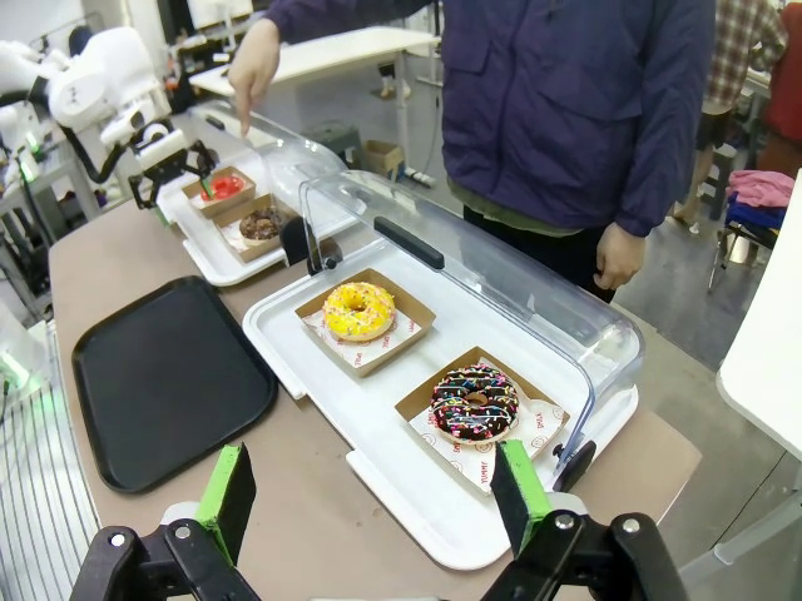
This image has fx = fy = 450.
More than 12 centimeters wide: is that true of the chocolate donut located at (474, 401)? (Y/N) N
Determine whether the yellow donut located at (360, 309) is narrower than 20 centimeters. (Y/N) Y
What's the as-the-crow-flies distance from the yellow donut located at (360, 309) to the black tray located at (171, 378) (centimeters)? 28.1
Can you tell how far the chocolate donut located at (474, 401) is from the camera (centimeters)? 46.6
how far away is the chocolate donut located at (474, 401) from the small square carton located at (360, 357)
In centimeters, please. 16.2
